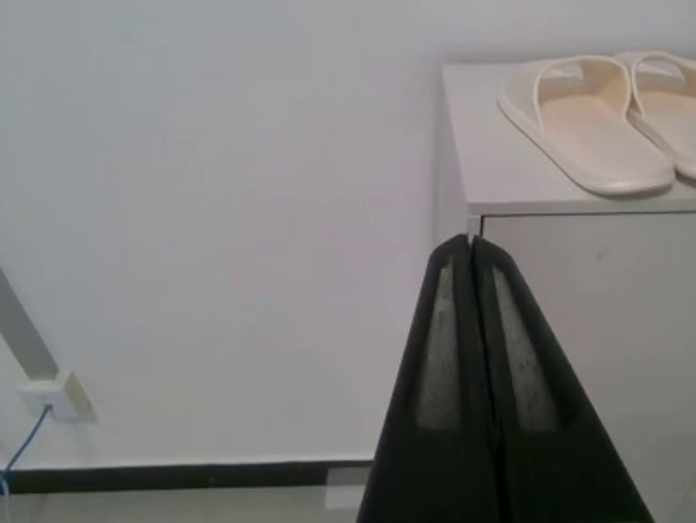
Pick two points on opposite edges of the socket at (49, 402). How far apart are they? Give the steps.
Real span ≈ 7.0 cm
Edges: (29, 409), (83, 391)
Span in the image = √((83 - 29)² + (409 - 391)²) = 57 px
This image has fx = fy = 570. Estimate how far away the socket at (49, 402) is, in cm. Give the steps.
Depth = focal length · real span / span in the image = 570 · 7.0 / 57 = 70.0 cm
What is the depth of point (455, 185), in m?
0.36
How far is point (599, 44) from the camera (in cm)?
49.5
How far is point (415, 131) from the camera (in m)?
0.52
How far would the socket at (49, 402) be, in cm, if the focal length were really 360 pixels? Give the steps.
Depth = focal length · real span / span in the image = 360 · 7.0 / 57 = 44.2 cm
